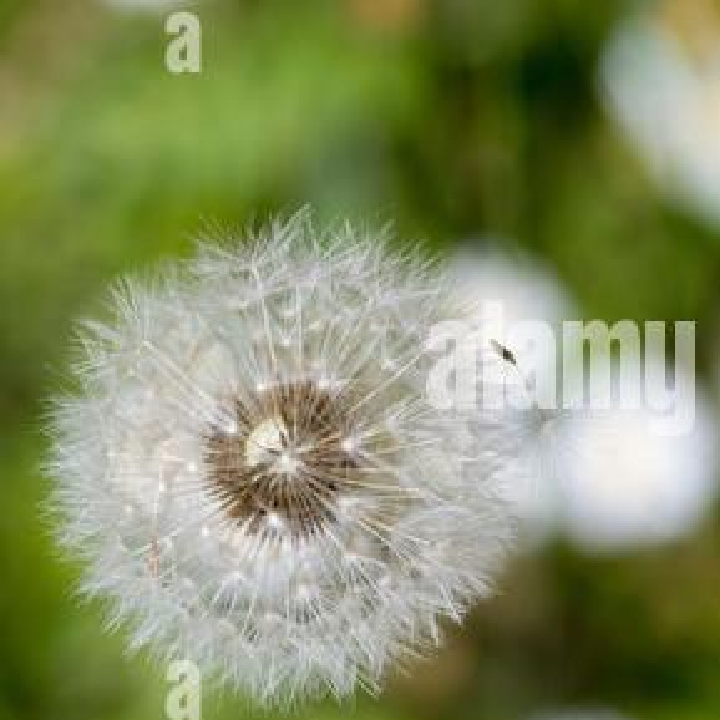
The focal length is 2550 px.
Distance of the feathery white seed at (280, 467) from camera < 52 cm? Reply YES or NO. -> YES
Camera distance of the surface at (113, 364)? -> I'd estimate 23.3 cm.
depth of the surface at (350, 312) -> Approximately 23.4 cm.
Depth to the surface at (230, 282), please. -> 23.5 cm, roughly.
How far off is the surface at (193, 355) from whoever took this picture? -> I'd estimate 23.4 cm.
